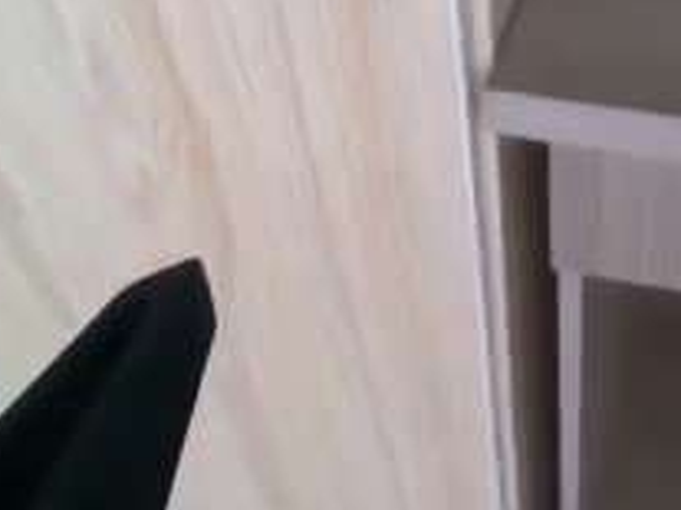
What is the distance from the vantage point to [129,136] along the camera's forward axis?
0.574 m

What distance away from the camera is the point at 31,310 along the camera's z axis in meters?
0.758

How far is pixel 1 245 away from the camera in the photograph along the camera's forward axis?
0.702 m

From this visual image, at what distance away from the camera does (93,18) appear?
0.517 meters

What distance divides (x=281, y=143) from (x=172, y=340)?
419 mm

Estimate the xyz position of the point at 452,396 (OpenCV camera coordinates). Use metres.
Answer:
(0.070, 0.090, 0.662)

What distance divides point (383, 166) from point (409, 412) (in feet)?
0.749

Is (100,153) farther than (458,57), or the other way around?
(100,153)

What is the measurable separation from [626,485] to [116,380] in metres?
0.858

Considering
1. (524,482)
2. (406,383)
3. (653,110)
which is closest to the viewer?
(653,110)

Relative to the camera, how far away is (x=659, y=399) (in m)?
0.955

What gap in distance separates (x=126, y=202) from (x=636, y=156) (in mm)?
296

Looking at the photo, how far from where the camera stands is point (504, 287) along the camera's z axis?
573mm

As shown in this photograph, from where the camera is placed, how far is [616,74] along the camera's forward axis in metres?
0.463

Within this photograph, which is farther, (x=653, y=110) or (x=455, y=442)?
(x=455, y=442)

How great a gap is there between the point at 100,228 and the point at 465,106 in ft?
0.872

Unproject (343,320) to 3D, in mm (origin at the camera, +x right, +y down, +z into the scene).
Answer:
(3, 40, 637)

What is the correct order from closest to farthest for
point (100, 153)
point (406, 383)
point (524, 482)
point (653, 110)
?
point (653, 110) < point (100, 153) < point (406, 383) < point (524, 482)

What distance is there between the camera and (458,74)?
18.18 inches

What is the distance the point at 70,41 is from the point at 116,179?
0.093 meters

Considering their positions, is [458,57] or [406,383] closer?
[458,57]

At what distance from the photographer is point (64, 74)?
55.5cm

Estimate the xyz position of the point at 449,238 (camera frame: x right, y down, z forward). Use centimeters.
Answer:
(5.6, -0.8, 54.7)
